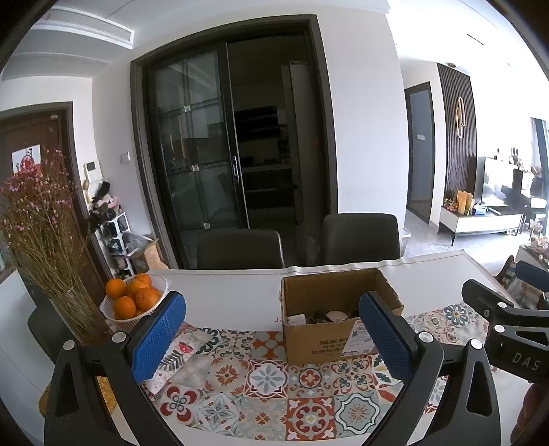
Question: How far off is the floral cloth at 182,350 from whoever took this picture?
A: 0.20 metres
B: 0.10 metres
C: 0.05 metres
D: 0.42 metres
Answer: D

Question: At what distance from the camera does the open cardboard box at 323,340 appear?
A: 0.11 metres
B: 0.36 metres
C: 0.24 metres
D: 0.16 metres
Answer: B

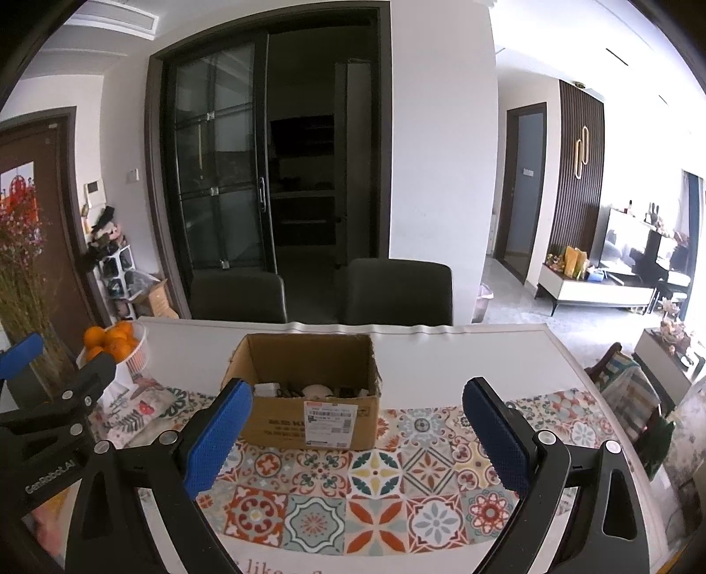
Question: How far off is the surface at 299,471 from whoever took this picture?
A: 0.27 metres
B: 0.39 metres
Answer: B

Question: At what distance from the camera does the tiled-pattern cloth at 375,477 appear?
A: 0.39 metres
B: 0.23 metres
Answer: A

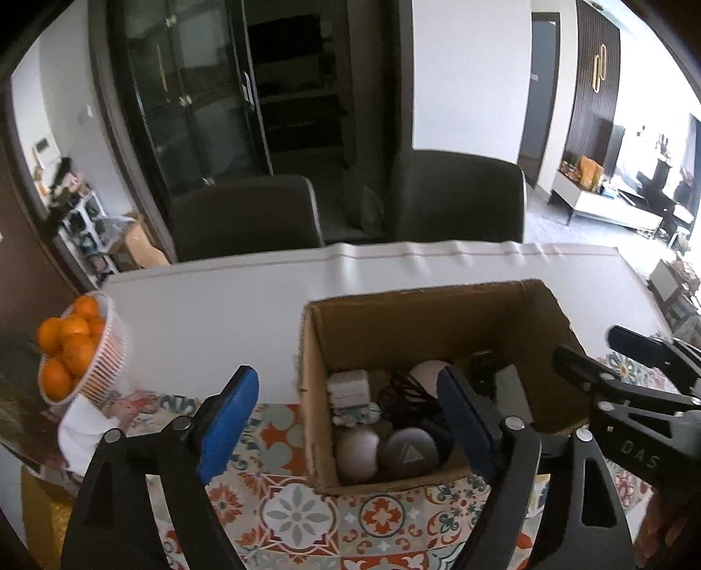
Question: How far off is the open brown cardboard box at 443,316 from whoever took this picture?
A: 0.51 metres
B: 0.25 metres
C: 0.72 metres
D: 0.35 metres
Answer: B

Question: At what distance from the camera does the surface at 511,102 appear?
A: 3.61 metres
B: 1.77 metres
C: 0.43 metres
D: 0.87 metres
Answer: D

